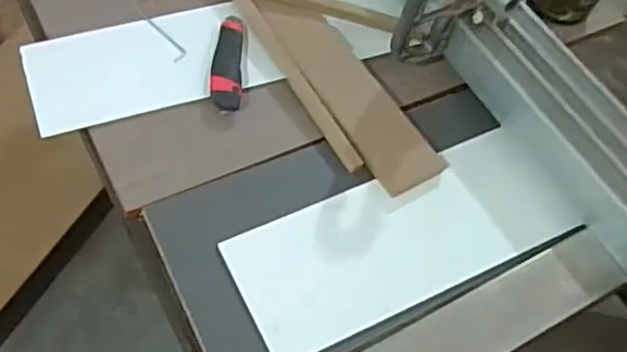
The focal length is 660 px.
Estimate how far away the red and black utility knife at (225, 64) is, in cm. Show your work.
Opposite edges: (231, 16), (227, 111)
Actual size across the line of sight ≈ 12.3 cm
Size in pixels = √((231 − 227)² + (111 − 16)²) = 95 px
Depth = focal length × actual size / size in pixels = 660 × 12.3 / 95 = 85.5 cm
